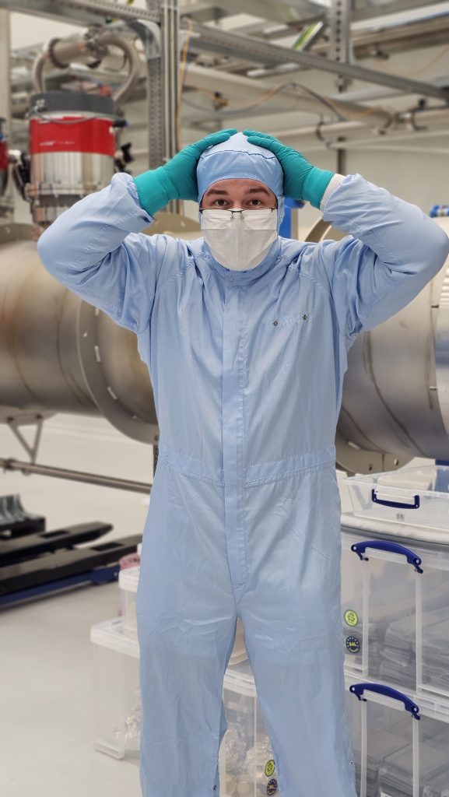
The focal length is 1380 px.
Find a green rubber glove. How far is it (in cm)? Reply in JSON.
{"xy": [175, 175], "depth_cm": 274.2}
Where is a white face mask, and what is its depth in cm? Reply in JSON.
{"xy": [239, 235], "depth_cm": 269.6}
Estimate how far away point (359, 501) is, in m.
3.189
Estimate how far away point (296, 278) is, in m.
2.773
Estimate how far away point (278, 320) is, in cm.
274.1
